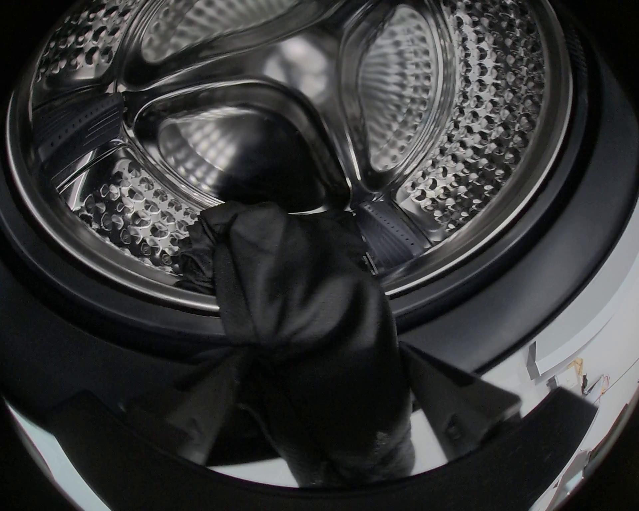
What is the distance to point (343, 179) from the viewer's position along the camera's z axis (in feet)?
0.871

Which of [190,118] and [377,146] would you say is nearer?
[190,118]

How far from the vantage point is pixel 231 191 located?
0.250 m

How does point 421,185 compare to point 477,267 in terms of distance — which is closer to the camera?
point 477,267

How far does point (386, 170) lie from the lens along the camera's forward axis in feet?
0.893

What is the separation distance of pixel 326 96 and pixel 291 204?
0.178 metres

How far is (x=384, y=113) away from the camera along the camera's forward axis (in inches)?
8.04

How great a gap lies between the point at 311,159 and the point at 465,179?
8.86 inches

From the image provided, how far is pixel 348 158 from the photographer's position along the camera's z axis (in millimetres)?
238

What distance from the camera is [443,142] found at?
21.0 cm

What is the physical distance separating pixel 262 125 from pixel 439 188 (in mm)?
268

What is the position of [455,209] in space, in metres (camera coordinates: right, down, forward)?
(0.192, -0.065, 0.201)

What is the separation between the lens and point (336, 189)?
280mm

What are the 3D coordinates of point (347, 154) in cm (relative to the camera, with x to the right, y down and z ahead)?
(4.2, -15.0, 23.2)

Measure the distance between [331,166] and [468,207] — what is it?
0.669 feet

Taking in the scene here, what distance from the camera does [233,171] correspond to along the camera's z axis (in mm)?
226

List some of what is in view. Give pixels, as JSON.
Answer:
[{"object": "drum", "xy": [399, 87]}, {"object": "black garment", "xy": [293, 286]}]

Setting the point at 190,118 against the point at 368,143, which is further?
the point at 368,143
